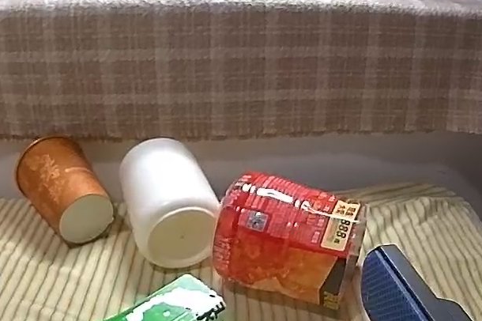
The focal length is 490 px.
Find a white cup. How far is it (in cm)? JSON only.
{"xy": [172, 204], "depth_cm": 34.7}
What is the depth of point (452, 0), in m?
0.433
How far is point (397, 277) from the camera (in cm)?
9.4
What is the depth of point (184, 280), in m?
0.281
